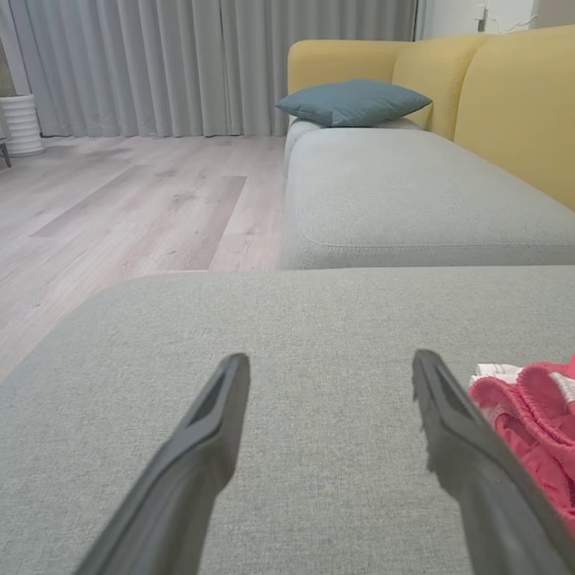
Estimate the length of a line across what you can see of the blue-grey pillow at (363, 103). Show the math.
True size ≈ 63.9 cm
Edge pixels: (276, 103), (429, 103)
Apparent size = 429 − 276 = 153 px
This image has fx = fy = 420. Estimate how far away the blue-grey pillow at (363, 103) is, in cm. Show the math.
Distance = focal length × true size / apparent size = 420 × 63.9 / 153 = 175.4 cm
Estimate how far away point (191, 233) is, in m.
1.61
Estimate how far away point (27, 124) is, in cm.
270.7
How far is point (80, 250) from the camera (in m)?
1.44
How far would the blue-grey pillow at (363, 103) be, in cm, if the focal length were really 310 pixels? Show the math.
Distance = focal length × true size / apparent size = 310 × 63.9 / 153 = 129.5 cm
